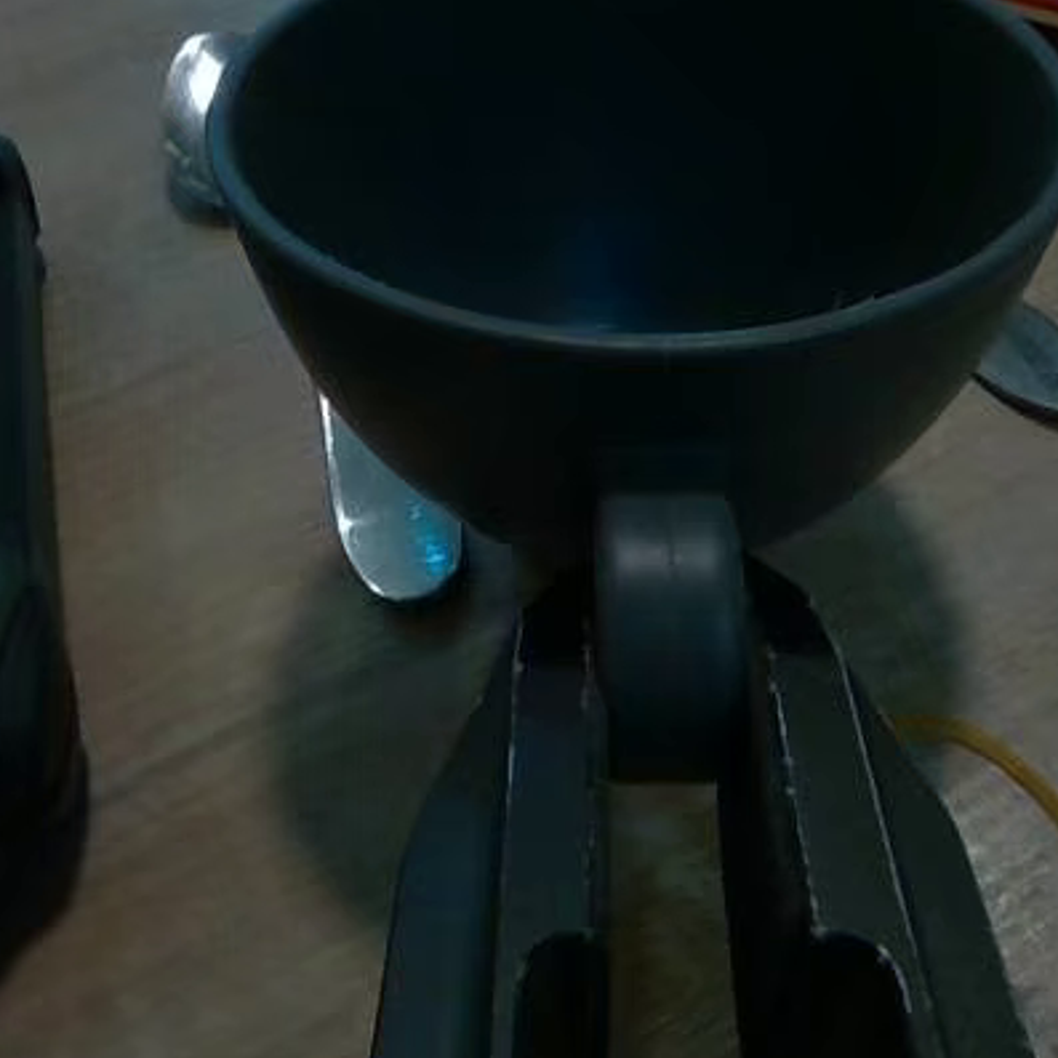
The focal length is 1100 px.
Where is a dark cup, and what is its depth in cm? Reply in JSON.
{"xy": [611, 206], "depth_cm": 16.5}
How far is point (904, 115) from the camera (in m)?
0.14
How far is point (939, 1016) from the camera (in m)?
0.06
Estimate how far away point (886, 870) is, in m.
0.07
